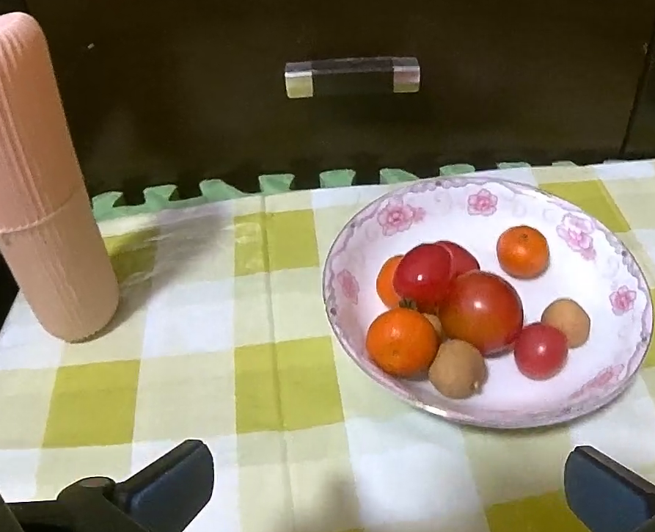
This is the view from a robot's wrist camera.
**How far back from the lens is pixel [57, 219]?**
~25.7 centimetres

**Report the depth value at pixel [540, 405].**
~25.3 centimetres

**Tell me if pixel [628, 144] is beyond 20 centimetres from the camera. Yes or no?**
Yes

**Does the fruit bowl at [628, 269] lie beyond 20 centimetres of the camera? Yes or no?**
Yes

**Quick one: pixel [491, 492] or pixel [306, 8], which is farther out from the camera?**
Pixel [306, 8]

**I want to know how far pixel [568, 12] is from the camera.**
~33.5 centimetres

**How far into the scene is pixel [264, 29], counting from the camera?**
~34.7 centimetres

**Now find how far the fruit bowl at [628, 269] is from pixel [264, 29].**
~27.9 centimetres

